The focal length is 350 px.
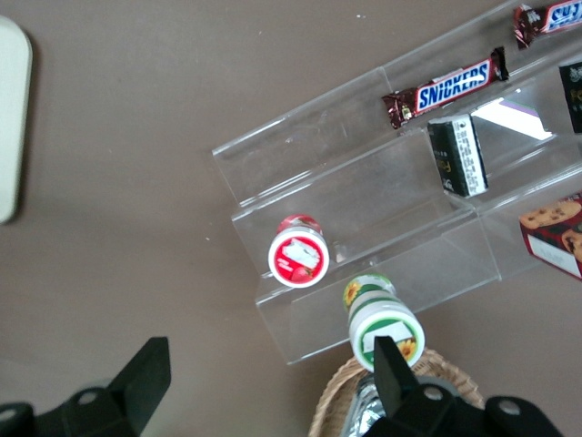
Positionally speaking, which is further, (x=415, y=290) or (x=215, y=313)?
(x=215, y=313)

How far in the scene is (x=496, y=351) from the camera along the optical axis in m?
0.52

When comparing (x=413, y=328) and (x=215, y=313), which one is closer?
(x=413, y=328)

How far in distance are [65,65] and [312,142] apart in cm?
33.3

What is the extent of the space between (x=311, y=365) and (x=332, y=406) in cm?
6.3

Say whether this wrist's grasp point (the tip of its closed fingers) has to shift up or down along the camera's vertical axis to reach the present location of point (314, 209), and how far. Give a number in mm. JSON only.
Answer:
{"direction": "up", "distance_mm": 63}

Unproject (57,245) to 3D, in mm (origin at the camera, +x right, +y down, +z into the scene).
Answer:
(-342, 38, 500)

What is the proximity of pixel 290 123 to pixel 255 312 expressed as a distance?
274 mm

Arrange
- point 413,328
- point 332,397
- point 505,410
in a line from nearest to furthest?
point 505,410
point 413,328
point 332,397

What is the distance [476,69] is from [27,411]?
46.2 centimetres

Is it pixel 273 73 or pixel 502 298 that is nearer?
pixel 273 73

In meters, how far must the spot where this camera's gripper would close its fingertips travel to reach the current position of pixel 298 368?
0.42

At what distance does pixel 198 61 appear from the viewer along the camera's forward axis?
443 millimetres

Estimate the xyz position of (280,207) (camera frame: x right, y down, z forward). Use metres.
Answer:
(-0.016, -0.013, 0.393)

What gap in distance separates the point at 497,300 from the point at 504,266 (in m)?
0.20

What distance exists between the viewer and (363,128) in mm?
456

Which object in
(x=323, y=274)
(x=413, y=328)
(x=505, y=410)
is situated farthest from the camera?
(x=323, y=274)

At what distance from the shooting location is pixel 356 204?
0.39 metres

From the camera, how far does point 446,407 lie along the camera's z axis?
90 millimetres

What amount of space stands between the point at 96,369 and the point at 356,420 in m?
0.40

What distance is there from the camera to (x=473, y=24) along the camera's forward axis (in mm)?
426

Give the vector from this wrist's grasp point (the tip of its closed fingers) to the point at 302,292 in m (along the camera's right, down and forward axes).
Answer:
(0.017, 0.019, 0.191)

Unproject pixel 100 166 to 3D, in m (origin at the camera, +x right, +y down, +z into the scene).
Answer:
(-0.266, -0.072, 0.475)

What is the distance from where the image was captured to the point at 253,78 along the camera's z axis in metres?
0.45

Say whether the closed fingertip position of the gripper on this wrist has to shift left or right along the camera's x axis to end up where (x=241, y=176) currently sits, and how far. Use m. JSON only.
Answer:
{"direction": "left", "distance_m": 0.063}

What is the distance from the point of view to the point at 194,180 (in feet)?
1.56

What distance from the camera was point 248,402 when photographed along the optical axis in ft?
1.80
